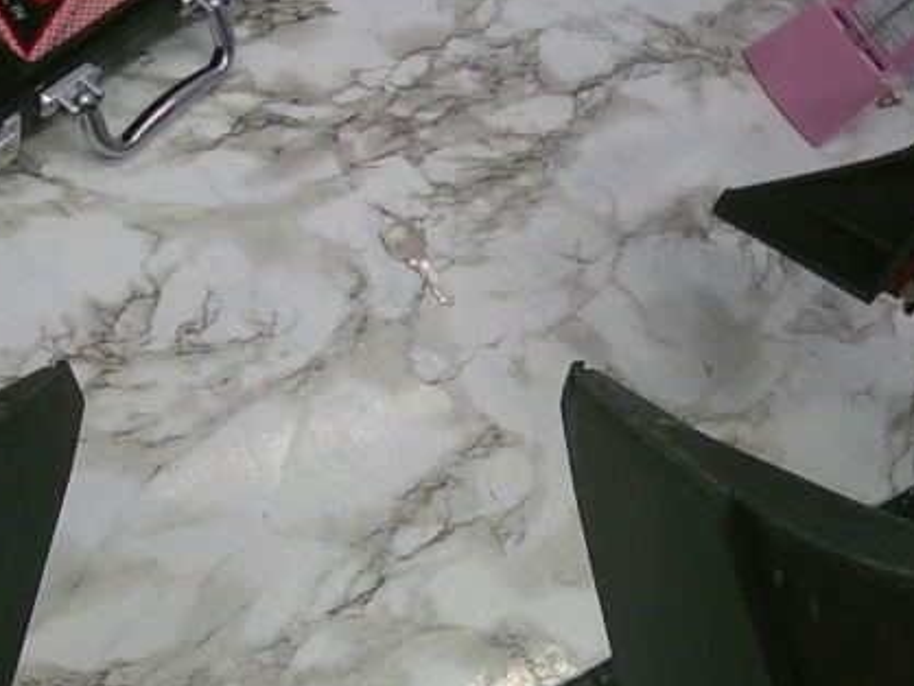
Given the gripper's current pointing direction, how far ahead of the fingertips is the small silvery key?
about 22.6 centimetres
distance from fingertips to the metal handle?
about 27.8 centimetres
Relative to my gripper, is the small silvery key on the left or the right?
right
